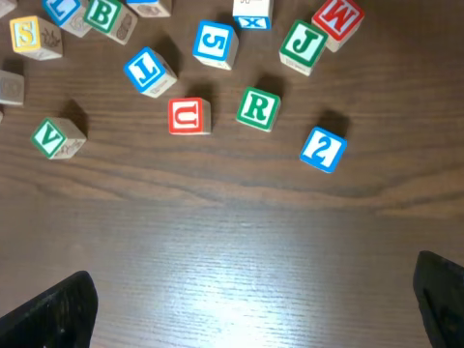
[request] Coming at the cropped cube at (148, 72) from the same side as the green picture cube at (260, 105): is that the left or right in the camera image?
[reply] right
[request] Shifting my gaze from the cropped cube at (148, 72) to the green picture cube at (260, 105) in this shot, do my eyes move left or right?
[reply] right
